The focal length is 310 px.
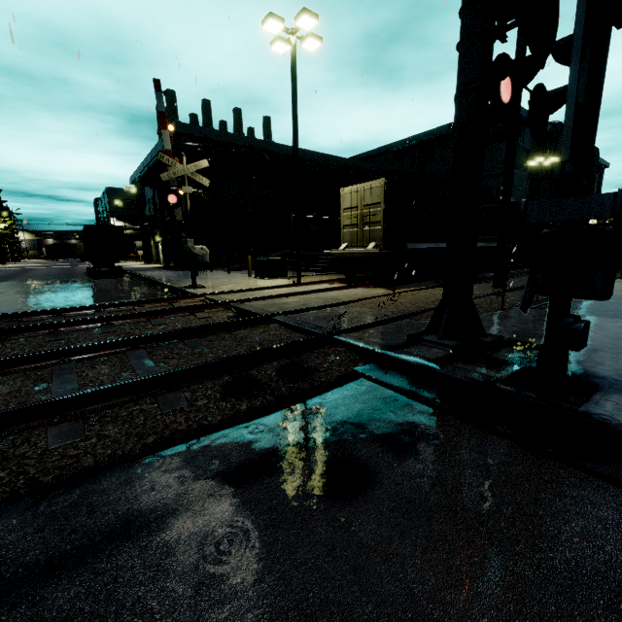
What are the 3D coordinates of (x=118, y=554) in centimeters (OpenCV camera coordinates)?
(-116, 146, 187)

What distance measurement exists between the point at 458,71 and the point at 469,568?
5558 millimetres

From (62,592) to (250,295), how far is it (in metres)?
9.08

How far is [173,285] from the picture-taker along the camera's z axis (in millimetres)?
14008

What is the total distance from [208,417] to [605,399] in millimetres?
4028

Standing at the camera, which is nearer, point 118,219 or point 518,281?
point 518,281

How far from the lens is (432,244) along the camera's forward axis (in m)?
14.2

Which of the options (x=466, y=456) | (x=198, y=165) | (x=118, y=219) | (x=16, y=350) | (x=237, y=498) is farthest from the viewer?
(x=118, y=219)

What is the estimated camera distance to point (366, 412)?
11.3 ft

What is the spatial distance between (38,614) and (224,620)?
946 mm

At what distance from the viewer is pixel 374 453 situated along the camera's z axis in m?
2.75

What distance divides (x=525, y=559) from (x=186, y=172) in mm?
13620

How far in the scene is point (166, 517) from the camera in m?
2.12

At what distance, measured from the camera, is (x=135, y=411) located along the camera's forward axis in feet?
10.9

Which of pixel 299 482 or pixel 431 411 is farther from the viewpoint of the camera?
pixel 431 411

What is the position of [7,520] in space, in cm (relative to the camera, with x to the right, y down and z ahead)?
(-207, 143, 212)

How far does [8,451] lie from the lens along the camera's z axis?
2705mm

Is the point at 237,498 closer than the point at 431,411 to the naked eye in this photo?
Yes

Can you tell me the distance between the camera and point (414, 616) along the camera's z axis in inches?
60.2

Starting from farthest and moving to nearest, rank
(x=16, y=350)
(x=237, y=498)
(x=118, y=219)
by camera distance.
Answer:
1. (x=118, y=219)
2. (x=16, y=350)
3. (x=237, y=498)

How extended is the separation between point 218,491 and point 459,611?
165cm

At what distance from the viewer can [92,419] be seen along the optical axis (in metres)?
3.16

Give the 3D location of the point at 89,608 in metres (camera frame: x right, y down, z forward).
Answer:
(-1.13, 1.52, 1.59)
